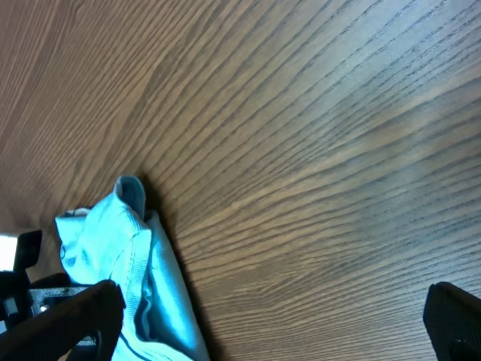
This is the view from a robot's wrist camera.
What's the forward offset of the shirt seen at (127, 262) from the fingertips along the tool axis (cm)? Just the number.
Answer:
15.6
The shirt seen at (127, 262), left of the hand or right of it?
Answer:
left
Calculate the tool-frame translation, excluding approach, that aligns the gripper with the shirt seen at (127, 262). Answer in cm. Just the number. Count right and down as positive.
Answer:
[-13.0, 11.4]
